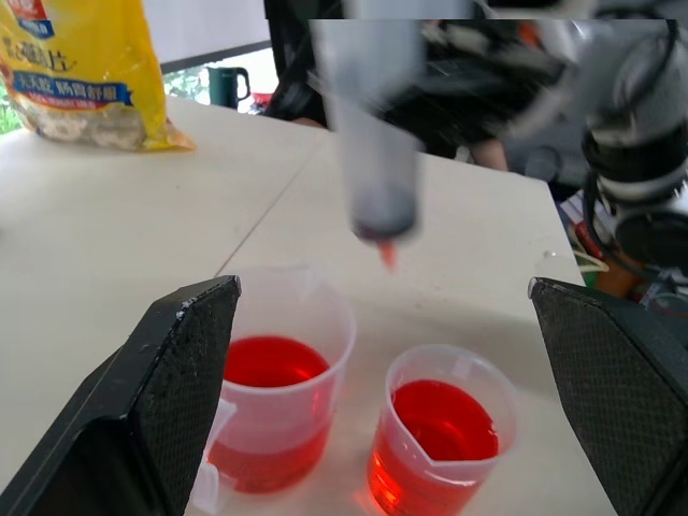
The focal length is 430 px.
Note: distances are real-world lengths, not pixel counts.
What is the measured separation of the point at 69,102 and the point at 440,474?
0.551 m

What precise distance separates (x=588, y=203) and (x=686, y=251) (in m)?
0.076

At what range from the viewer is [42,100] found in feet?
1.614

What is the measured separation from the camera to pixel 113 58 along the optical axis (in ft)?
1.576

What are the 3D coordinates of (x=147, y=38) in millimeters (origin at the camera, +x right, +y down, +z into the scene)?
(-233, -266, 495)

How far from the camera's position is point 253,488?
0.247 m

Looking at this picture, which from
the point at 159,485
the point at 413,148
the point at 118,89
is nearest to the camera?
the point at 159,485

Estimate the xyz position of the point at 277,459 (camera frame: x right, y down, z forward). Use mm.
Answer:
(-37, 109, 233)

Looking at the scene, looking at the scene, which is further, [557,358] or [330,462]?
[330,462]

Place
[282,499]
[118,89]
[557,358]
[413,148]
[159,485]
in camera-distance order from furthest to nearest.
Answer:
1. [118,89]
2. [282,499]
3. [413,148]
4. [557,358]
5. [159,485]

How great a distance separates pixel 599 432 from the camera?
7.4cm

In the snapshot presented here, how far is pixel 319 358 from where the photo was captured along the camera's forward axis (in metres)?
0.269

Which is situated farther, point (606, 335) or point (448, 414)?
point (448, 414)

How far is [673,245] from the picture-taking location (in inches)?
12.40

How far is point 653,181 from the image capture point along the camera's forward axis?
0.288 m

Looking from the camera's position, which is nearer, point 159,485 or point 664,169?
point 159,485

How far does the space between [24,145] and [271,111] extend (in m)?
0.489

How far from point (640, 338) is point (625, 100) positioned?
9.44 inches

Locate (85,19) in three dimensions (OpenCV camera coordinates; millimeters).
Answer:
(-277, -260, 446)

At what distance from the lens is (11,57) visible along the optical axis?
1.541ft

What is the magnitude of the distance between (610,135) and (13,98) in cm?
63.2

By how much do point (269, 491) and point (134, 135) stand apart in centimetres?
47.5

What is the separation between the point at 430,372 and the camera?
10.40 inches
